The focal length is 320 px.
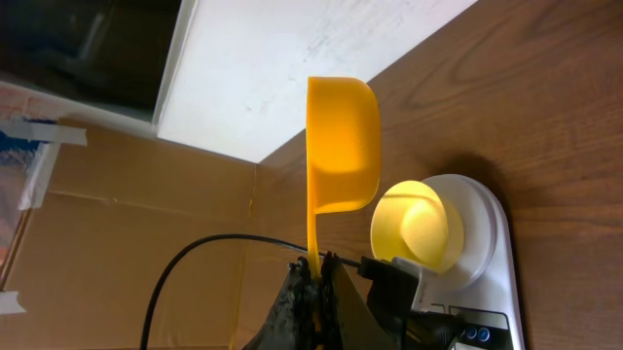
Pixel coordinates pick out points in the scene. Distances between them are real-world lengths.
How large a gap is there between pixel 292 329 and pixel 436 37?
22.07 inches

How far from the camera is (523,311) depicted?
318 millimetres

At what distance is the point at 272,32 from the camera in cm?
55.0

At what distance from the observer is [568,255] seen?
29.6 cm

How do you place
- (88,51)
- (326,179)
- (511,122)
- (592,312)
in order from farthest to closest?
(88,51) → (511,122) → (592,312) → (326,179)

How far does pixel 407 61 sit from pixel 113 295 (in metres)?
0.914

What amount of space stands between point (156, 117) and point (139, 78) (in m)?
0.123

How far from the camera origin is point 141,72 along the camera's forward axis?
817mm

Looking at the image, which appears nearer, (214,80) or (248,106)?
(214,80)

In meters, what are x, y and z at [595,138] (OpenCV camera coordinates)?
(0.274, -0.033, 0.299)

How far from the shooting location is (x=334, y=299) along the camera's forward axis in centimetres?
7.0

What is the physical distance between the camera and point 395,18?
1.646ft

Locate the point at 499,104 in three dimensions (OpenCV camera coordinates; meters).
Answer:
(0.239, -0.086, 0.391)

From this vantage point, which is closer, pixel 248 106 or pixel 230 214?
pixel 248 106

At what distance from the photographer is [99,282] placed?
32.54 inches

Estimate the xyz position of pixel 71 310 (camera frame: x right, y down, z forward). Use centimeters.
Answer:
(-59.5, 34.5, 78.4)

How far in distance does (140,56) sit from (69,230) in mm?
491

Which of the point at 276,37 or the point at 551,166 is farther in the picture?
the point at 276,37

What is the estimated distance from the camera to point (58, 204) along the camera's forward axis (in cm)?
82.5

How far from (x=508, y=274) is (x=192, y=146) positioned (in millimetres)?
960

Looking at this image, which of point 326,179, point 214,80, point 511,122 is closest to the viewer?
point 326,179

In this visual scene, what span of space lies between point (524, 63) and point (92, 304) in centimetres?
103.7

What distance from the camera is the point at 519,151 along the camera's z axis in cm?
35.8
